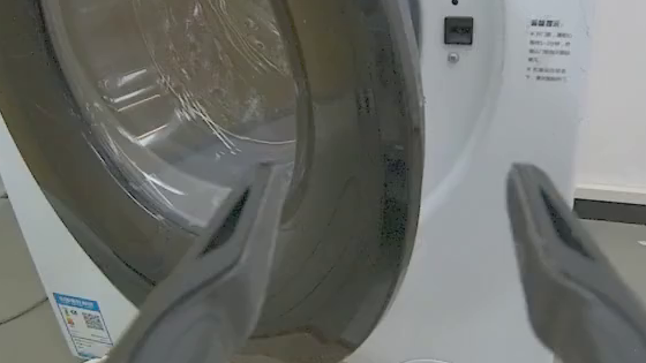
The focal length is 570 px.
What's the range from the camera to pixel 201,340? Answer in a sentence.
In this image, the depth of pixel 201,340 is roughly 7.8 centimeters.
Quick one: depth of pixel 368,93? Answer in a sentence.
From the lens, pixel 368,93 is about 25.7 centimeters away.
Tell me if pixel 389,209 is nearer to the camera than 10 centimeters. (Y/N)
N.
